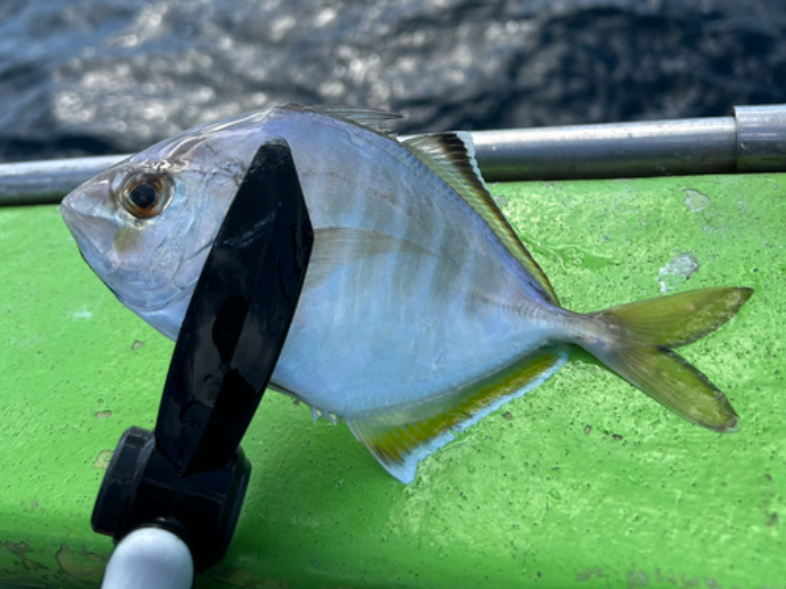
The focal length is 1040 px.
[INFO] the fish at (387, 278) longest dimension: 230 millimeters
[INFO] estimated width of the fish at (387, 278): 97 millimeters
